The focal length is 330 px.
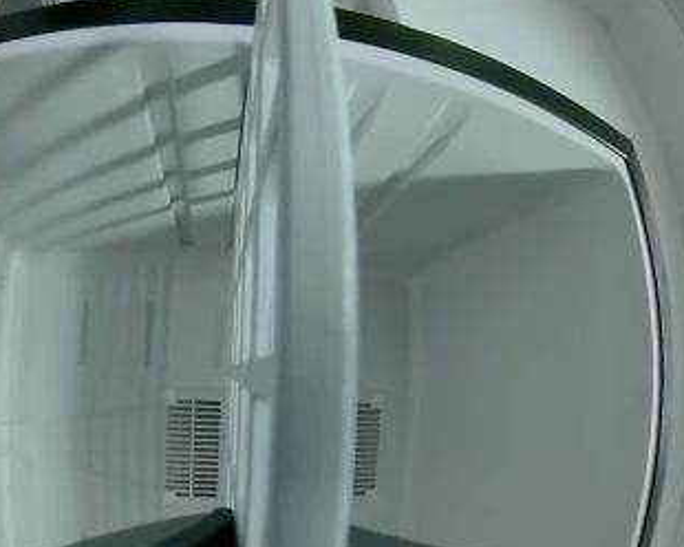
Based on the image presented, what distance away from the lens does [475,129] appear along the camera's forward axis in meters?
0.15

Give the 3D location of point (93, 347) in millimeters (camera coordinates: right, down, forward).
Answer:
(-204, 56, 221)

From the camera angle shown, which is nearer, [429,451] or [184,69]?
[184,69]

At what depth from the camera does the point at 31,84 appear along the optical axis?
8.9cm

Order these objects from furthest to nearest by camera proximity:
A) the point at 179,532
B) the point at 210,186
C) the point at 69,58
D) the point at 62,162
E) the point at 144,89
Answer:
the point at 210,186, the point at 62,162, the point at 144,89, the point at 69,58, the point at 179,532

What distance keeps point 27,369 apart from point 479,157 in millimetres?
356

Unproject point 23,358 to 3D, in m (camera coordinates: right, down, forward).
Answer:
(-0.265, 0.061, 0.191)

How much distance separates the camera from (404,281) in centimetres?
34.1

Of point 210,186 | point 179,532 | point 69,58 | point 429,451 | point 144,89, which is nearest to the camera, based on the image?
point 179,532

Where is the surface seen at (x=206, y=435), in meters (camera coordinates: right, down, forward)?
(-0.108, 0.134, 0.238)

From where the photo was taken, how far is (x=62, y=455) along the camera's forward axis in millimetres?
184

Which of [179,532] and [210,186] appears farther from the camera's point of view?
[210,186]

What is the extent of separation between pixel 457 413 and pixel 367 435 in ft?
0.27

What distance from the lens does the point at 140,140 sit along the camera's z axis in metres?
0.14

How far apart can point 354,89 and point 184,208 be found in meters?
0.13

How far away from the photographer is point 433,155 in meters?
0.17

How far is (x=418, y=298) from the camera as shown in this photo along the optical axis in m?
0.33

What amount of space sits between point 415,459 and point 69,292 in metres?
0.35

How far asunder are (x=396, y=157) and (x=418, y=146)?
0.49 inches

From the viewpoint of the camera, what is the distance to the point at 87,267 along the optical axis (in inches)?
9.24

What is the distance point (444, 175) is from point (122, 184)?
6.95 inches

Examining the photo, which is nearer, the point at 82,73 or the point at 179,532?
the point at 179,532

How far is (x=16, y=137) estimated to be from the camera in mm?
107
